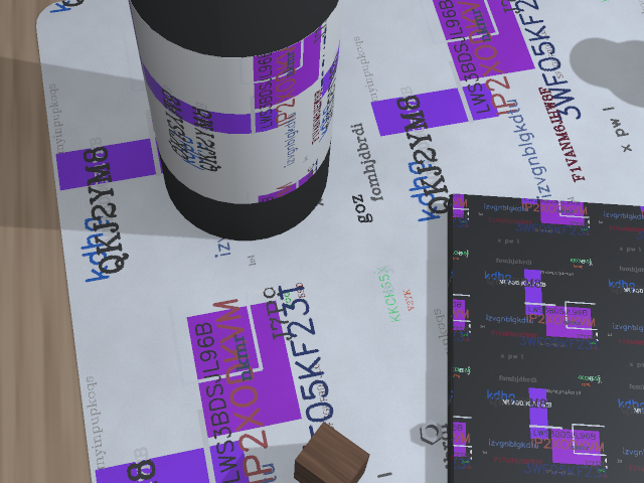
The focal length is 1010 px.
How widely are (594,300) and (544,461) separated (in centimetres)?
8.7

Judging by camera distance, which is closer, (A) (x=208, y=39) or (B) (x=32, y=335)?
(A) (x=208, y=39)

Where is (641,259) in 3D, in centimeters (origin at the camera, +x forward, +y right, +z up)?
(51.3, 16.2, -0.9)

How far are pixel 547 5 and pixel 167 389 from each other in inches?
12.52

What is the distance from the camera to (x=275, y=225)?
51.5 centimetres

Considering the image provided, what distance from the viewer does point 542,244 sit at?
0.515 meters

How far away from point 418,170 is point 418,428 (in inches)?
5.61

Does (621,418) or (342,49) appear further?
(342,49)

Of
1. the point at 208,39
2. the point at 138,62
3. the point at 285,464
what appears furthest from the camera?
the point at 138,62

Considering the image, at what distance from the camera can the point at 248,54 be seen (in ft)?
1.260

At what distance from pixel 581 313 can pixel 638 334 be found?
2.9 cm

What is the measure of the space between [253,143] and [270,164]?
22 mm

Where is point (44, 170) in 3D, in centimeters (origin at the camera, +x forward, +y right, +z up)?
(53.8, -14.7, 3.8)

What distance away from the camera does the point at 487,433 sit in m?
0.469

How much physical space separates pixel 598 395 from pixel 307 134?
0.185 metres

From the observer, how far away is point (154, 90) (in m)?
0.434

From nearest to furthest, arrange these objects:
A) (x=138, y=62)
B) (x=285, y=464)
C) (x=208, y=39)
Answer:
(x=208, y=39) → (x=285, y=464) → (x=138, y=62)

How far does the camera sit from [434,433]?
481 millimetres

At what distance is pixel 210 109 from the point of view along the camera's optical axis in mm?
417

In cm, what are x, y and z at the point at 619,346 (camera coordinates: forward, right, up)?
(49.1, 14.4, -5.1)

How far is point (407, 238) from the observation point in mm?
527

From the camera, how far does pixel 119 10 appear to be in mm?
587

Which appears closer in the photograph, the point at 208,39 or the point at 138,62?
the point at 208,39
